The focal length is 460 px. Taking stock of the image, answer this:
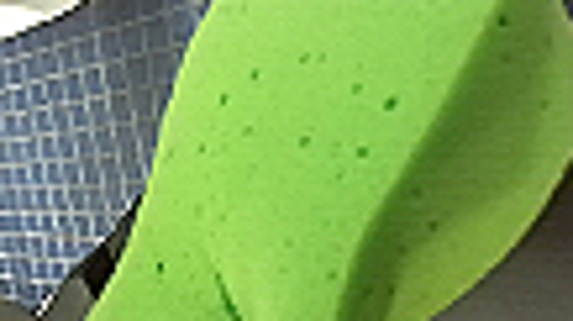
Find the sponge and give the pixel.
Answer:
[370,139]

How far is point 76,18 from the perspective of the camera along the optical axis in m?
0.757

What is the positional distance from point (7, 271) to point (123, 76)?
611 millimetres

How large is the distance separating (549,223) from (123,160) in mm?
669

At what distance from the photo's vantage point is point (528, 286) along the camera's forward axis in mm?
263

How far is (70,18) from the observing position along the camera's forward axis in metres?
0.762

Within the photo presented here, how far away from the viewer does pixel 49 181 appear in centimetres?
86.9

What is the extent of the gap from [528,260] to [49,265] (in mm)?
930

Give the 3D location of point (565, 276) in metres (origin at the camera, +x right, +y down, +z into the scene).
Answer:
(0.140, 0.059, 0.255)

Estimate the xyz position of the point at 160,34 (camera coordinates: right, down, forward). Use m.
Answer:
(-0.196, -0.196, 0.692)

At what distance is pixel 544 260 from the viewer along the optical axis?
0.258 meters

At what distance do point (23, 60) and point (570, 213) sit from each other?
2.968 feet

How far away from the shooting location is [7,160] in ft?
3.000

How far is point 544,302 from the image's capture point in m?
0.261

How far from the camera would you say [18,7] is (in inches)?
27.91
